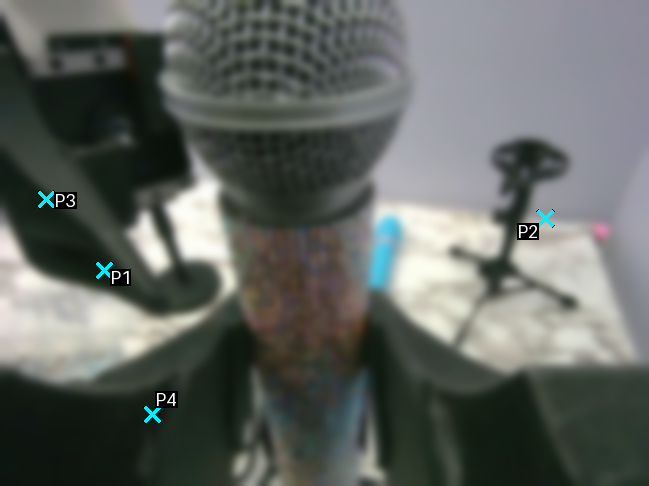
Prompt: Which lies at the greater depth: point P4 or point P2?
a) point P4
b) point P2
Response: b)

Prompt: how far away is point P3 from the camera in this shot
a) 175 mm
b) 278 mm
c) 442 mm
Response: a)

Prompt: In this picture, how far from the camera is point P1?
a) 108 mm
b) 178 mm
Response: b)

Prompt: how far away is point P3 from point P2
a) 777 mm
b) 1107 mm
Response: a)

